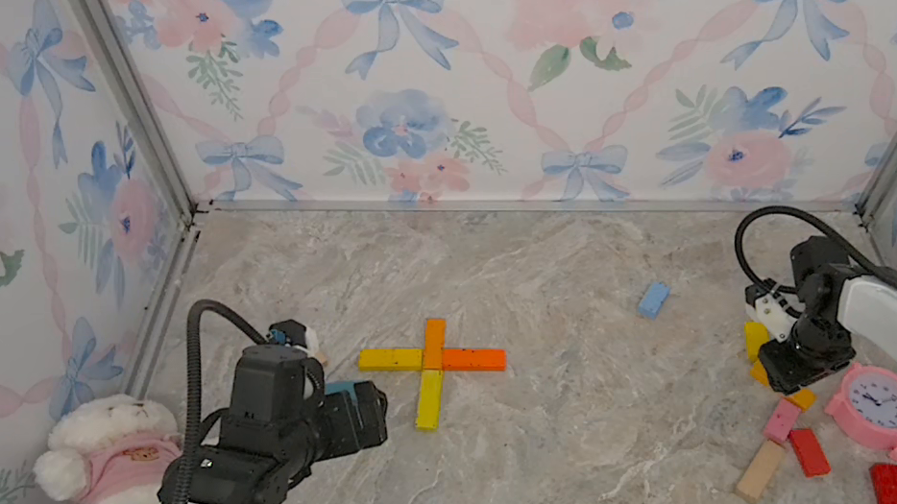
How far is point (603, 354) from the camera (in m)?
1.041
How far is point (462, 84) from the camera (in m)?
1.084
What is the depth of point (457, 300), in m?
1.103
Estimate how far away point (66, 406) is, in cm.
92.4
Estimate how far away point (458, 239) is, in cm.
118.1
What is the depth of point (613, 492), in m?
0.915
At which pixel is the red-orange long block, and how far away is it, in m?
(453, 358), 1.023 m
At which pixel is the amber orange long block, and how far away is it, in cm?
(437, 341), 105.2 cm
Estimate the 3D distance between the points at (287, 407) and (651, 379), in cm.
56.5
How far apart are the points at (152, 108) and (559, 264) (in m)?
0.672
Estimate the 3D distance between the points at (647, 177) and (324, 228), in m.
0.554
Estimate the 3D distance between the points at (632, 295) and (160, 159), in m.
0.781
